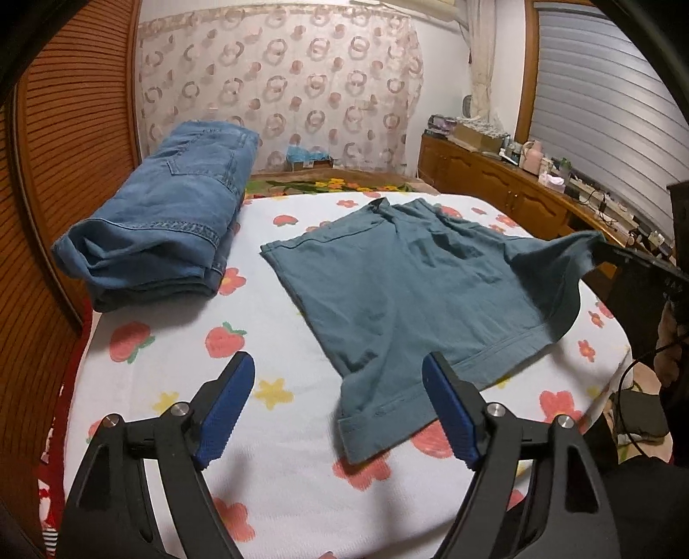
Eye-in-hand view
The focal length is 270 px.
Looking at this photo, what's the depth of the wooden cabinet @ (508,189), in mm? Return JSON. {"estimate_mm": 1281}
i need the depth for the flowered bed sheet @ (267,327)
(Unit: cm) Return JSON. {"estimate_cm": 20.8}
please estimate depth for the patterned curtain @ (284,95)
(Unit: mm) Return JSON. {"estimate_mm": 1518}
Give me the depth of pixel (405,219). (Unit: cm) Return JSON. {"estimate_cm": 35.6}
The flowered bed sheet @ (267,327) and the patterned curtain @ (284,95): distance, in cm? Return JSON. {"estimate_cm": 195.9}
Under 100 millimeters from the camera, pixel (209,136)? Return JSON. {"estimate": false}
